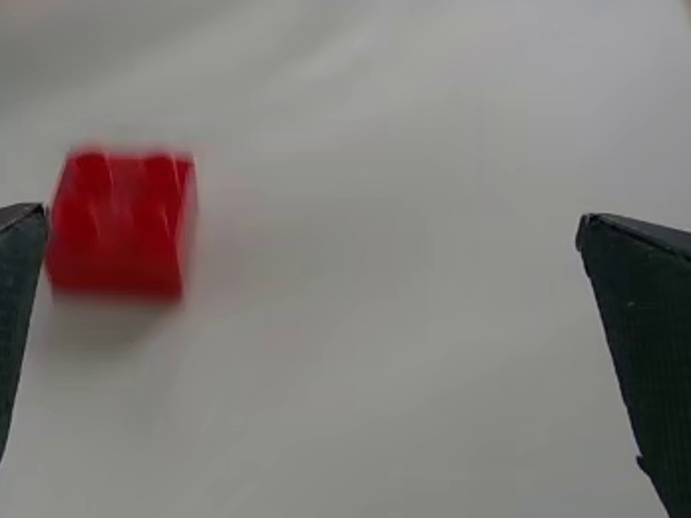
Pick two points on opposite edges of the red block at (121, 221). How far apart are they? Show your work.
Actual size: about 3.5 cm
Opposite edges: (115, 297), (127, 152)
Apparent size = sqrt((127 - 115)^2 + (297 - 152)^2) = 145 px
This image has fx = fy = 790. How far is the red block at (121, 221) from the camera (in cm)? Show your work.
Distance from the camera = focal length * actual size / apparent size = 790 * 3.5 / 145 = 19.1 cm
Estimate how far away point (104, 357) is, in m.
0.174
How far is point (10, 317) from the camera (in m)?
0.086
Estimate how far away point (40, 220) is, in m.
0.098
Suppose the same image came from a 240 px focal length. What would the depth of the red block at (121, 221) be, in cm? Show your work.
Distance from the camera = focal length * actual size / apparent size = 240 * 3.5 / 145 = 5.8 cm
